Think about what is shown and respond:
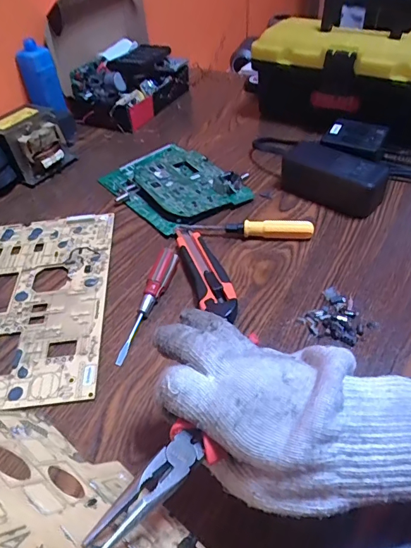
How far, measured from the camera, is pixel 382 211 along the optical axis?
525 millimetres

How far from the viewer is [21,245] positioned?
0.538m

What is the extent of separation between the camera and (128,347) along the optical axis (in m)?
0.417

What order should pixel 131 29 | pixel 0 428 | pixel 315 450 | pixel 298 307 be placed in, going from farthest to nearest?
pixel 131 29 > pixel 298 307 > pixel 0 428 > pixel 315 450

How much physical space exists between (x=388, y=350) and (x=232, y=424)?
9.27 inches

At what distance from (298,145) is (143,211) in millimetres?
237

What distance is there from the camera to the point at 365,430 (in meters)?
0.203

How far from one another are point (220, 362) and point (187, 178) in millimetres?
409

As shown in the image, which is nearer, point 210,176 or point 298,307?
point 298,307

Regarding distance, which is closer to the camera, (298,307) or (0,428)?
(0,428)

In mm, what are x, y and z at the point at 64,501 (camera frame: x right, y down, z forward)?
(-69, 110, 207)

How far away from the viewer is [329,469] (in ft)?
0.658

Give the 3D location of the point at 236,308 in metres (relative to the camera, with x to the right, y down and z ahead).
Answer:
(0.032, 0.035, 0.438)

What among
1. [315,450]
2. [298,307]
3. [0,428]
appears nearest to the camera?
[315,450]

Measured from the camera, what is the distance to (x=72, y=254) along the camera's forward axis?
518mm

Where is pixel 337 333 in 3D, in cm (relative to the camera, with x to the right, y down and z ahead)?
(12.6, 5.7, 40.9)

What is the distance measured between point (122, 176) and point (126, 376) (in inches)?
13.63

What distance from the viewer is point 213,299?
435mm

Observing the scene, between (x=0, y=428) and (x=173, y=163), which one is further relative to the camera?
(x=173, y=163)

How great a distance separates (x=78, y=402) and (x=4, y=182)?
0.399 m

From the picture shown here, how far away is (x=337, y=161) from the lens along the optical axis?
52.4cm

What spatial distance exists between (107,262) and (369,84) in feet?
1.428

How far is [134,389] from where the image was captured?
387mm
